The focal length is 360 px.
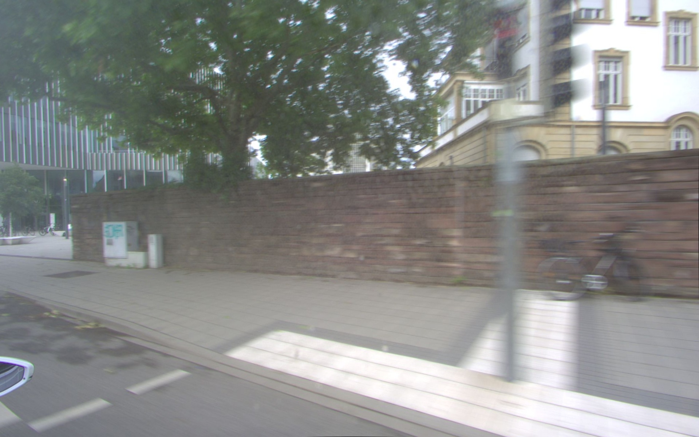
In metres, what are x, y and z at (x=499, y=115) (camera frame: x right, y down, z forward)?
(1.32, -0.93, 3.17)

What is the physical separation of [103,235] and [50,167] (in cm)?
4720

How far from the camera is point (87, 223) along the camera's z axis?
41.3 ft

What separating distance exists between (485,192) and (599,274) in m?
2.22

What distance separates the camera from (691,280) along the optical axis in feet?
18.2

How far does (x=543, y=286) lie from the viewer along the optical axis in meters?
5.65

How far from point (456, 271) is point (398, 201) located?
70.5 inches

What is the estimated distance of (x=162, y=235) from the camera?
10.7 metres

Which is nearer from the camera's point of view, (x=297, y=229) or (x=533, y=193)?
(x=533, y=193)

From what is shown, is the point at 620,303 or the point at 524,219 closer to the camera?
the point at 524,219

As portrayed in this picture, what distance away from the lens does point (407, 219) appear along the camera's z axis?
24.3 feet

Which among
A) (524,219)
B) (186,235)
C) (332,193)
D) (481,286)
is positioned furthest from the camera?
(186,235)

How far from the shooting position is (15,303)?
682 cm

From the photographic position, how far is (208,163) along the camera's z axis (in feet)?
31.9

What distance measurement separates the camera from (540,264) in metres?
5.80

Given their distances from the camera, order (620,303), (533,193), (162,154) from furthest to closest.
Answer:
(162,154) → (533,193) → (620,303)

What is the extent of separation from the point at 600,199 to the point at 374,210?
408cm

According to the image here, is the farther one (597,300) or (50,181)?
(50,181)

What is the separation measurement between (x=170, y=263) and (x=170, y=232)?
0.93 meters

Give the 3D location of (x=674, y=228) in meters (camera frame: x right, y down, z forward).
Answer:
(5.09, 0.06, 5.61)

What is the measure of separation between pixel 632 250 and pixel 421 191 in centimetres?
364

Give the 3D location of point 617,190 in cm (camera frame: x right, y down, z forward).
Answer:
(442, -55, 590)

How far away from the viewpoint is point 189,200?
10.2 m
